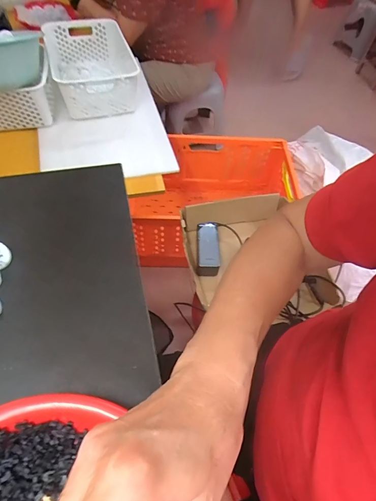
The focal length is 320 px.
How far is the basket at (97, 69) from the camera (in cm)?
89.3
